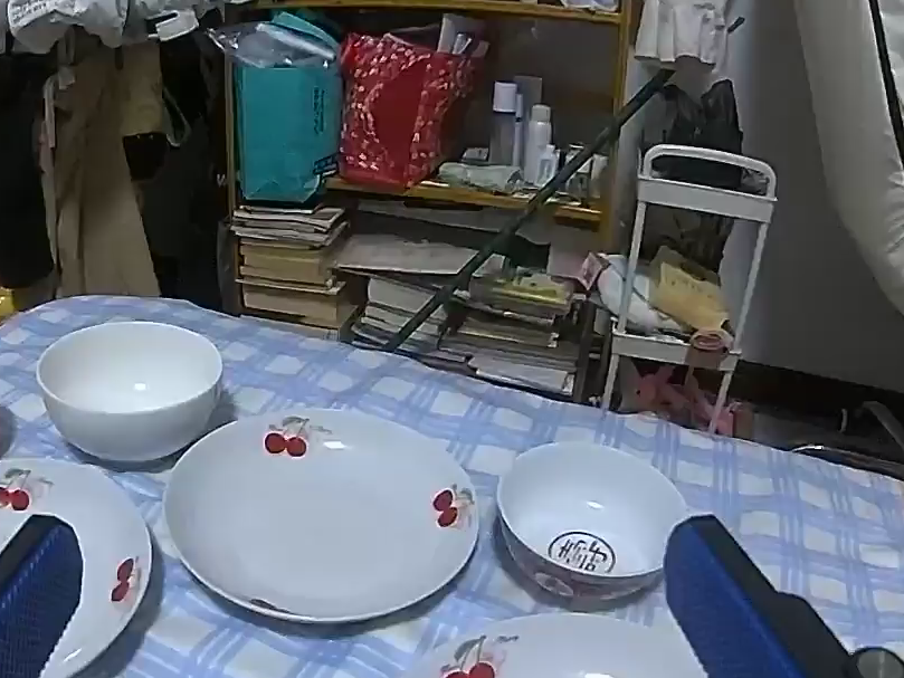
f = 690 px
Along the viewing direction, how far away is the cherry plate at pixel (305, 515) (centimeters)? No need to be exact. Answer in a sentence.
Measured from the camera, the cherry plate at pixel (305, 515) is 42 centimeters away.
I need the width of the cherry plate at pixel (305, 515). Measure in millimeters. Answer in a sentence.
Measured across, the cherry plate at pixel (305, 515) comes to 187 millimeters.
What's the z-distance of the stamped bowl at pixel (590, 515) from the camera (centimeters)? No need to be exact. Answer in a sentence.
Seen from the camera, the stamped bowl at pixel (590, 515) lies at a depth of 41 centimeters.
